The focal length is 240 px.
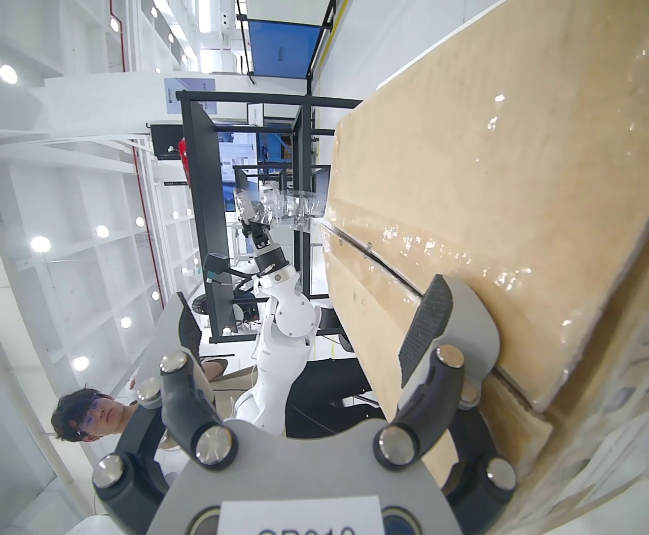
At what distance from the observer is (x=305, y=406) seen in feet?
3.18

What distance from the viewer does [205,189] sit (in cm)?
77.3

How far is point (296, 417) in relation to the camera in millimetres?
935

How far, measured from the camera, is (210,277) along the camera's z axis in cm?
44.0

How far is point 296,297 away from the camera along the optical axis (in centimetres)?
45.1

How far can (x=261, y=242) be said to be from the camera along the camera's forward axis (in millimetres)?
432
